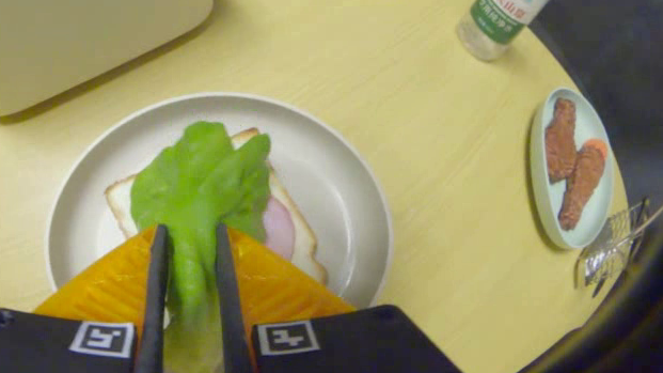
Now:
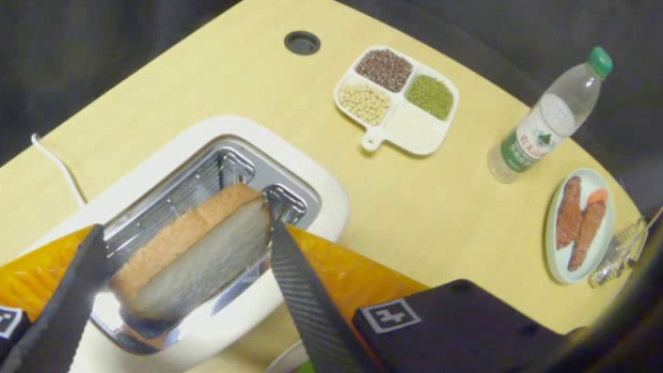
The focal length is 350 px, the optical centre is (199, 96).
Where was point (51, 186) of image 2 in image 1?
out of view
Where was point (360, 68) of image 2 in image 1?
out of view
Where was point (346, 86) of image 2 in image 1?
out of view
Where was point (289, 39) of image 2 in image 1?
out of view
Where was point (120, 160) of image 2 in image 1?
out of view
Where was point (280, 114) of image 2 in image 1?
out of view
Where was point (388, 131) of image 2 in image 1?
out of view
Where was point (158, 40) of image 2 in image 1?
out of view
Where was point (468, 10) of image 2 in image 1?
out of view
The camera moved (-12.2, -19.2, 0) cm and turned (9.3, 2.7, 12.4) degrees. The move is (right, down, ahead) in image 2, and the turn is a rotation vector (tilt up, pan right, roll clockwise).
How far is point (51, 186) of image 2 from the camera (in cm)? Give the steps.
Same point in image 1: out of view, so can't triangulate
Depth ≈ 37.3 cm
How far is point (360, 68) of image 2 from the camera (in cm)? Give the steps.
Same point in image 1: out of view, so can't triangulate
Depth ≈ 43.6 cm
